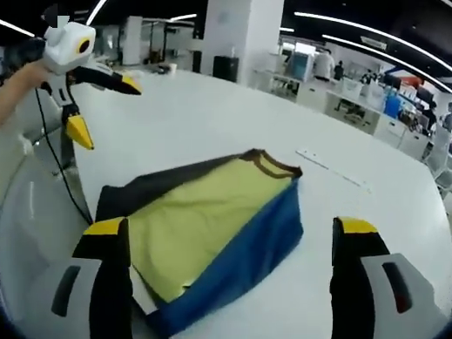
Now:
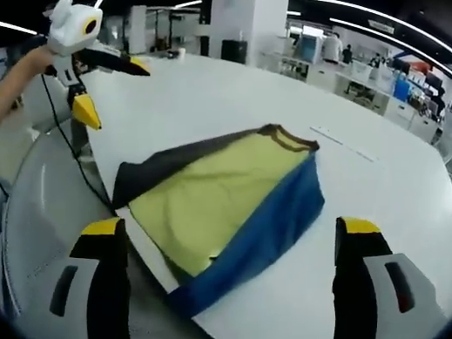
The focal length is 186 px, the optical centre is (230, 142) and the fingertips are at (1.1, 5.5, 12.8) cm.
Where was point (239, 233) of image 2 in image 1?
[216, 260]
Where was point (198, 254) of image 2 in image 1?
[173, 282]
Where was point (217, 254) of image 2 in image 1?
[191, 283]
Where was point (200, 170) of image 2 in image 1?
[181, 197]
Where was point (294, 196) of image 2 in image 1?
[273, 224]
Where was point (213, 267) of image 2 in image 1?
[187, 295]
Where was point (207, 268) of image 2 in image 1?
[181, 296]
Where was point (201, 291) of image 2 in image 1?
[175, 316]
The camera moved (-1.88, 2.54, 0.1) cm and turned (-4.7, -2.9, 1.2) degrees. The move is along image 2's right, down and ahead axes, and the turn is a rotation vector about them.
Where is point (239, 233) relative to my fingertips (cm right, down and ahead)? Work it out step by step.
Match in image 1: (216, 260)
Lens distortion: too large to triangulate
Estimated depth ~ 21.8 cm
Right of the camera ~ 1.2 cm
Down from the camera ~ 11.7 cm
Offset = (right, down, depth) - fingertips = (1.2, 11.7, 21.8) - (1.1, 5.5, 12.8) = (0.1, 6.2, 9.0) cm
Between the fingers? no
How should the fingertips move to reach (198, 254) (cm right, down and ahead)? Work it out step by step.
Match in image 1: (173, 282)
Lens distortion: too large to triangulate
Estimated depth ~ 18.9 cm
Right of the camera ~ -3.8 cm
Down from the camera ~ 13.4 cm
Offset = (right, down, depth) - fingertips = (-3.8, 13.4, 18.9) - (1.1, 5.5, 12.8) = (-4.9, 7.9, 6.1) cm
Between the fingers? no
